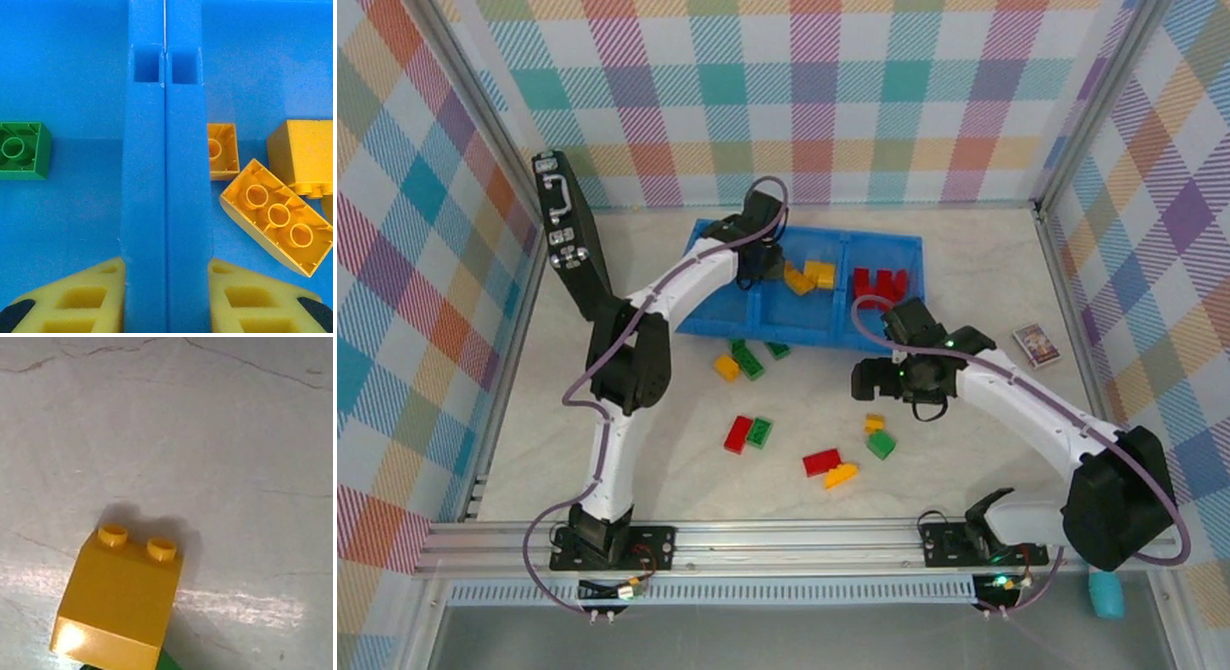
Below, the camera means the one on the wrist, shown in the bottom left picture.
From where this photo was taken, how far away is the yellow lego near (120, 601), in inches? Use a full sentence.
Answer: Looking through the camera, the yellow lego near (120, 601) is about 7 in away.
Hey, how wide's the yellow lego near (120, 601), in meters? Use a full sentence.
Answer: A gripper closing on the yellow lego near (120, 601) needs an opening of about 0.03 m.
